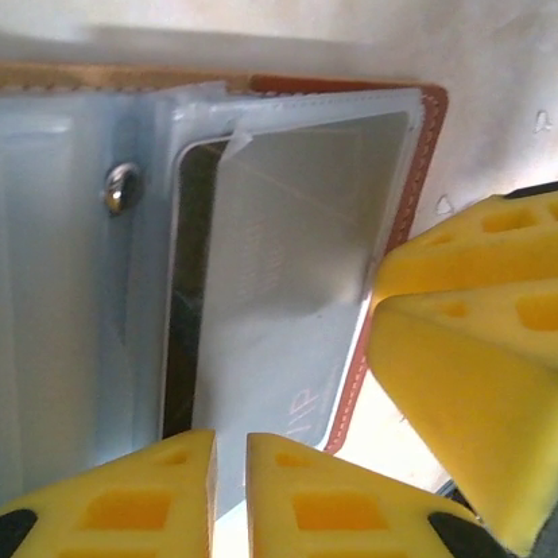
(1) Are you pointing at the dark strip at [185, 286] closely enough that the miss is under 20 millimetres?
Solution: No.
